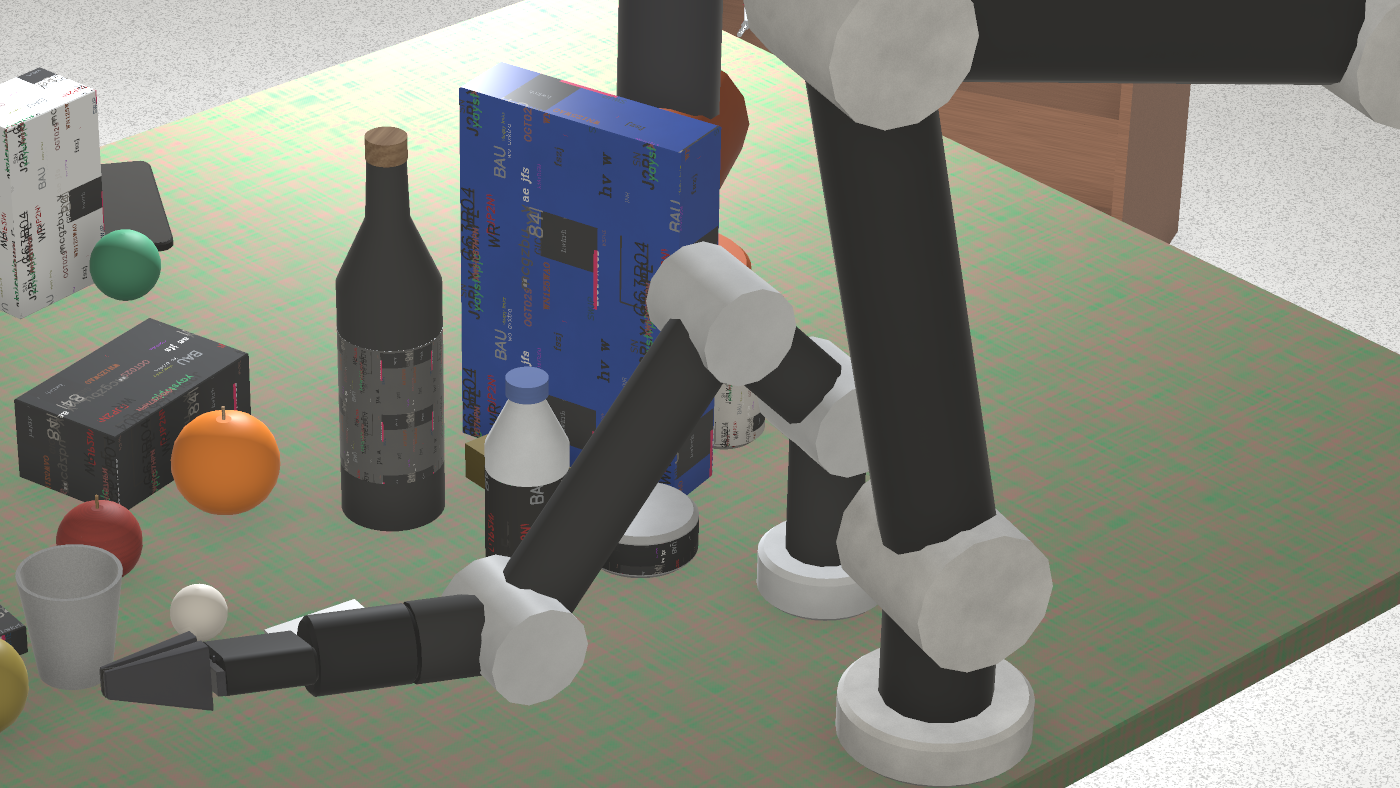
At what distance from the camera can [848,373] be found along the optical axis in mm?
2806

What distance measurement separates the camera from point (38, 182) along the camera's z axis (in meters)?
3.192

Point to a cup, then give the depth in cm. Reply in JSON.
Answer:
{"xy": [71, 612], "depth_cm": 273.6}

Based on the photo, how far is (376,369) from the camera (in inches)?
114.08

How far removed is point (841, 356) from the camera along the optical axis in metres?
2.831

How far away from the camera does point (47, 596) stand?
2.795m

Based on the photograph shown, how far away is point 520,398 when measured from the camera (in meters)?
2.803

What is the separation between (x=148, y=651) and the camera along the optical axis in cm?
263.0

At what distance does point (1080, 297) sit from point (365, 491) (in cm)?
66.5

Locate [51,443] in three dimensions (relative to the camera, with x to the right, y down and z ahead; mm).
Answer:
(-474, 36, 2983)

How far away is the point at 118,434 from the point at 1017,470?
2.191ft

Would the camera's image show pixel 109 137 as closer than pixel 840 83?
No

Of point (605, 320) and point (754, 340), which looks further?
point (605, 320)

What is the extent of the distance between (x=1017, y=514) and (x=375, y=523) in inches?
18.54

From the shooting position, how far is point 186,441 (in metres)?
2.948

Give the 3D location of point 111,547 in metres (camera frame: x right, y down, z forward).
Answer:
(-0.413, 0.108, 2.864)

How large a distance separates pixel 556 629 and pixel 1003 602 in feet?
0.959

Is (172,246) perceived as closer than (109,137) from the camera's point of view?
Yes
